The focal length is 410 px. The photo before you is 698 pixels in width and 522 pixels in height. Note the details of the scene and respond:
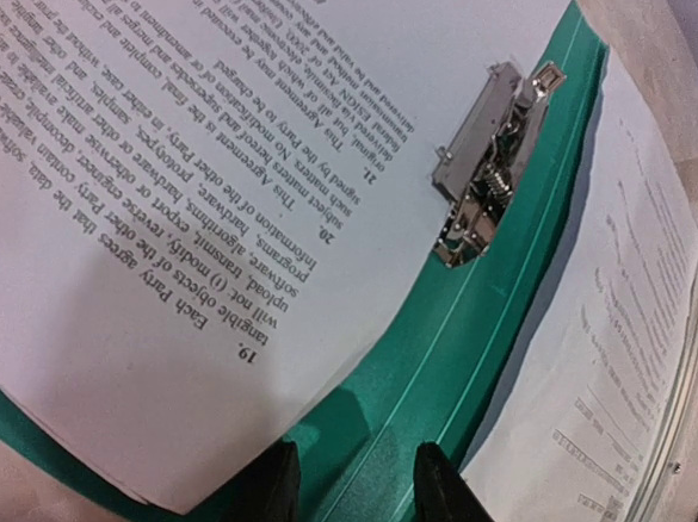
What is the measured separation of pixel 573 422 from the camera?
6.09 inches

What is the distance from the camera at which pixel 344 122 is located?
10.5 centimetres

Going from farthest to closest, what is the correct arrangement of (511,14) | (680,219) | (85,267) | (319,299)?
1. (680,219)
2. (511,14)
3. (319,299)
4. (85,267)

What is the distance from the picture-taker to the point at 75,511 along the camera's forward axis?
71mm

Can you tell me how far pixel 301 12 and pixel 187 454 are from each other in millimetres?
119

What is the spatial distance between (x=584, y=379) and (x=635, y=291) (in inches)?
2.93

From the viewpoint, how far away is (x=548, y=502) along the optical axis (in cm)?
14.7

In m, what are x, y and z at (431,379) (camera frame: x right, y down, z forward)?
(0.025, 0.037, 0.120)

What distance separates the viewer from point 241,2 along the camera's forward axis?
9.1 cm

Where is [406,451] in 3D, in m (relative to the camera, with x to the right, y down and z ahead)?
(0.017, 0.059, 0.115)

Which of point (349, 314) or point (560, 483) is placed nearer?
point (349, 314)

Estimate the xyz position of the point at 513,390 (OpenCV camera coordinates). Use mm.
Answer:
(59, 47, 132)

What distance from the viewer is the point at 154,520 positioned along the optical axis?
0.080 meters

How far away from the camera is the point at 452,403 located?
0.406 feet

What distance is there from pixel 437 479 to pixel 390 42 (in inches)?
4.76

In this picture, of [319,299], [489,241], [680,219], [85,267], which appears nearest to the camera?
[85,267]

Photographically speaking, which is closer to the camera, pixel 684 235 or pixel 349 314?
pixel 349 314

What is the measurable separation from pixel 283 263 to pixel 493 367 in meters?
0.085

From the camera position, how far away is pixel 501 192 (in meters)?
0.124

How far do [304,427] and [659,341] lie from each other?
0.817ft

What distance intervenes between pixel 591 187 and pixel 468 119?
3.41 inches

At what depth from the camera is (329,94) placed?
10.4 centimetres

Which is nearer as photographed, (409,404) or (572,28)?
(409,404)
